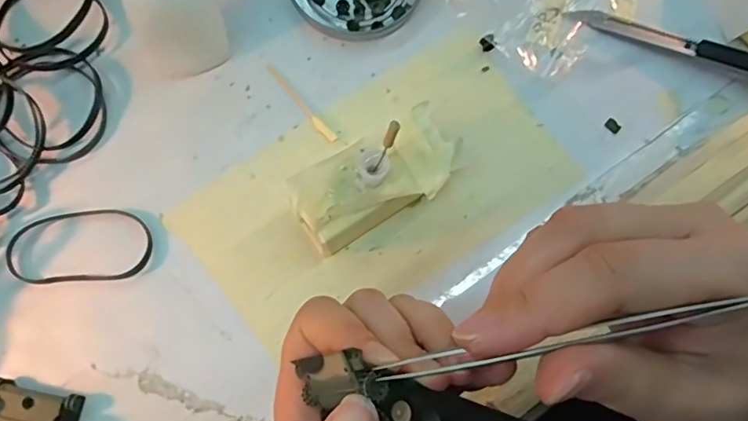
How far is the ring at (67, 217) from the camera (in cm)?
28.7
